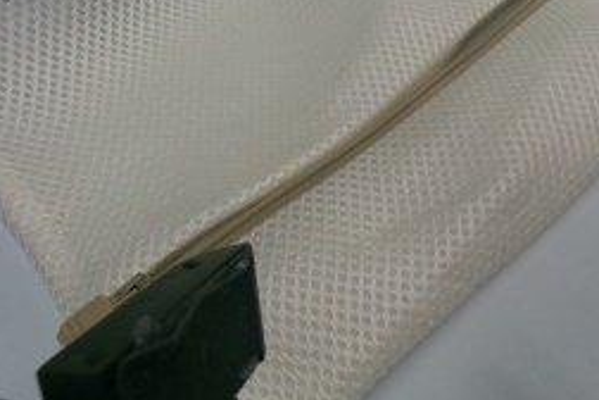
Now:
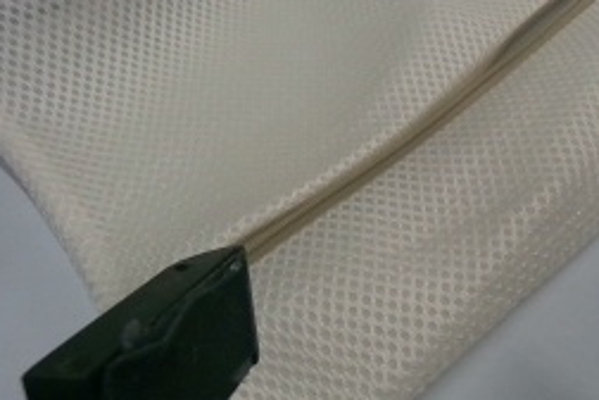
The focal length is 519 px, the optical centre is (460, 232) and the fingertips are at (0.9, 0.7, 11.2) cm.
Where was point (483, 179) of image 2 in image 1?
[442, 171]
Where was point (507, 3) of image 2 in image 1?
[465, 1]
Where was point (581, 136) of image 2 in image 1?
[535, 129]
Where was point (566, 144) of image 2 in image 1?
[521, 136]
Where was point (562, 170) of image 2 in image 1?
[516, 161]
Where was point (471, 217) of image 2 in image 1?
[430, 207]
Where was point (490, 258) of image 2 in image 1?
[448, 246]
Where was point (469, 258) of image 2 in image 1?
[428, 246]
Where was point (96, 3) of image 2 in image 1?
out of view
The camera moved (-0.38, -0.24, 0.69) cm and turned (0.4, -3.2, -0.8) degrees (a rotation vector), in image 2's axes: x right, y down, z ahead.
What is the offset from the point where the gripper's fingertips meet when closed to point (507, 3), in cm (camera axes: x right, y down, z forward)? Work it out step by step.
In image 1: (465, 1)
Lens distortion: small
With the camera's turn undone = (465, 1) rotated by (-0.4, 3.2, 0.8) degrees = (497, 5)
Parallax in x = 497 - 507 = -10 px
Pixels from centre = 497 - 460 = 37 px
Depth = (focal length * move right - pixels from centre * move ahead) / parallax = (519 * (-0.38) - 37 * 0.69) / (-10) = (-197.22 - 25.53) / (-10) = -222.75 / (-10) = 22.3 cm
Right of the camera = (x - centre x) * depth / focal length = (507 - 460) * 22.3 / 519 = 2.0 cm
Down from the camera = (y - centre y) * depth / focal length = (3 - 232) * 22.3 / 519 = -9.8 cm
From the fingertips = (right, down, depth) - fingertips = (2.0, -9.8, 22.3) - (0.9, 0.7, 11.2) = (1.1, -10.5, 11.1) cm
Would the fingertips close on that exact spot? no
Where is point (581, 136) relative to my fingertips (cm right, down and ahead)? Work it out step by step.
In image 1: (535, 129)
Lens distortion: small
With the camera's turn undone = (535, 129) rotated by (-0.4, 3.2, 0.8) degrees = (566, 133)
Parallax in x = 566 - 581 = -15 px
Pixels from centre = 566 - 460 = 106 px
Depth = (focal length * move right - pixels from centre * move ahead) / parallax = (519 * (-0.38) - 106 * 0.69) / (-15) = (-197.22 - 73.14) / (-15) = -270.36 / (-15) = 18.0 cm
Right of the camera = (x - centre x) * depth / focal length = (581 - 460) * 18.0 / 519 = 4.2 cm
Down from the camera = (y - centre y) * depth / focal length = (136 - 232) * 18.0 / 519 = -3.3 cm
From the fingertips = (right, down, depth) - fingertips = (4.2, -3.3, 18.0) - (0.9, 0.7, 11.2) = (3.3, -4.0, 6.8) cm
Would the fingertips close on that exact spot? no
